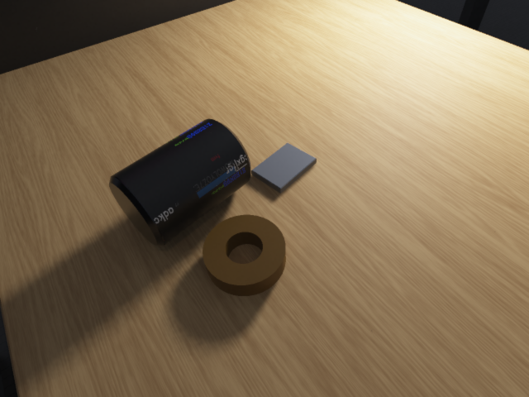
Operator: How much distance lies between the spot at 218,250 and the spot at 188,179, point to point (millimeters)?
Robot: Approx. 65 millimeters.
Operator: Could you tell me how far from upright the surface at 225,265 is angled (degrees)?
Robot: Approx. 90 degrees.
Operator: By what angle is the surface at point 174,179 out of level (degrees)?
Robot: Approx. 37 degrees.
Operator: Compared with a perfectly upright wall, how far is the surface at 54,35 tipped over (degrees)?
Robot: Approx. 0 degrees.
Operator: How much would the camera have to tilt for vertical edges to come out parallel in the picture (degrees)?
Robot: Approx. 49 degrees.
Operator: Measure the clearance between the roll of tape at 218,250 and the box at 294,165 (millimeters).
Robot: Approx. 47 millimeters.
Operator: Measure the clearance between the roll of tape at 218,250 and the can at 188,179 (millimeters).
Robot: Approx. 16 millimeters.
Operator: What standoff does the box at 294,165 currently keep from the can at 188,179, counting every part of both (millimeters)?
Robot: Approx. 15 millimeters.
